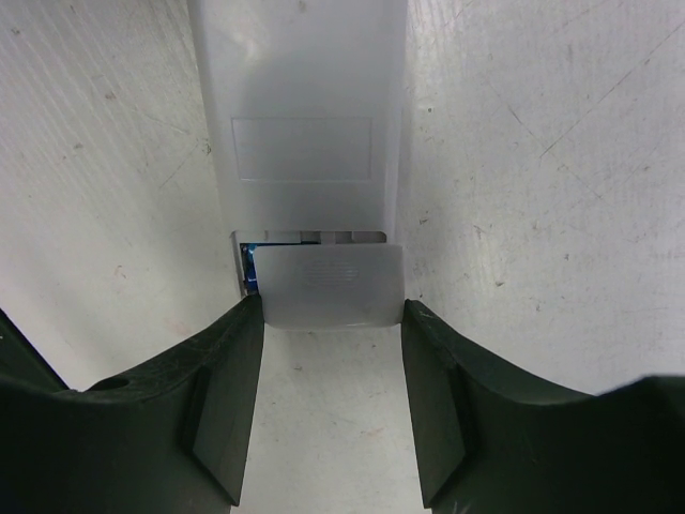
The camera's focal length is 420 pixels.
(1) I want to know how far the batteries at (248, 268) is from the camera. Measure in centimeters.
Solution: Estimated at 14.0 cm.
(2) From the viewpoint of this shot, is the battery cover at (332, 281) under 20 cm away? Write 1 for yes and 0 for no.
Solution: 1
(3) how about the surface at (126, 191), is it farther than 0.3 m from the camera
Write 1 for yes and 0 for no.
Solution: 0
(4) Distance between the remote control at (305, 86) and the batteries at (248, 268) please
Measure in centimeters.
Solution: About 6.1 cm.
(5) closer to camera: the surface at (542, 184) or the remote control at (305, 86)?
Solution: The remote control at (305, 86) is the nearer one.
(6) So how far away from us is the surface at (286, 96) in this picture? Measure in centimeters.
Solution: I'd estimate 11.0 cm.
